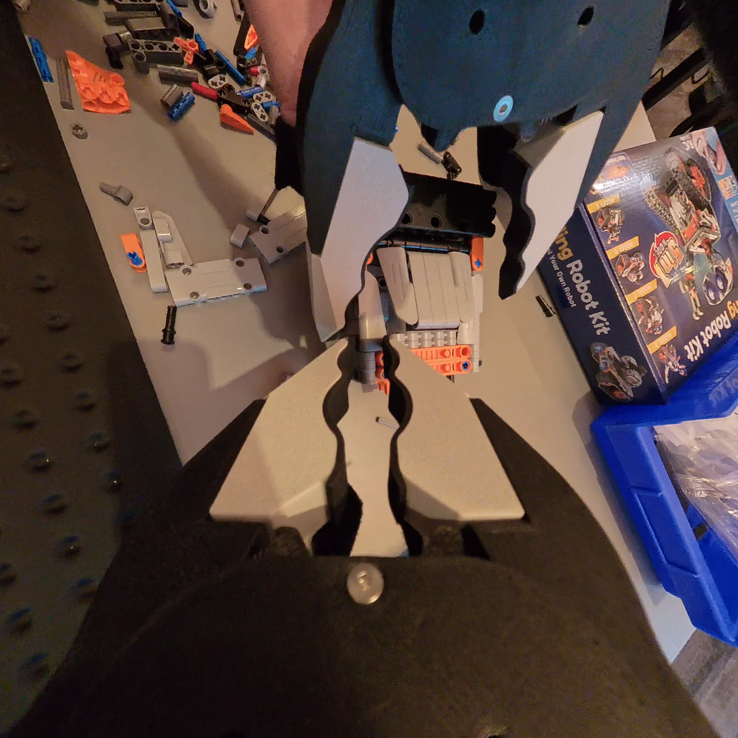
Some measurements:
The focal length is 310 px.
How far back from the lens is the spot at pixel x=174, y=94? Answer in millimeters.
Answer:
207
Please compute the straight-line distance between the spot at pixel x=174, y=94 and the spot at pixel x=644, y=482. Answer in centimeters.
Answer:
47.0
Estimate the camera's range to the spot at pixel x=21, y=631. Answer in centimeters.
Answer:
13.7
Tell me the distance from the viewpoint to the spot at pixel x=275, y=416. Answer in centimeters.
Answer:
8.7
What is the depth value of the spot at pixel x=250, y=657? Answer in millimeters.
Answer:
42
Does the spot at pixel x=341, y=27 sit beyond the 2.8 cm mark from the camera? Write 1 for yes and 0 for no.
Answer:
1
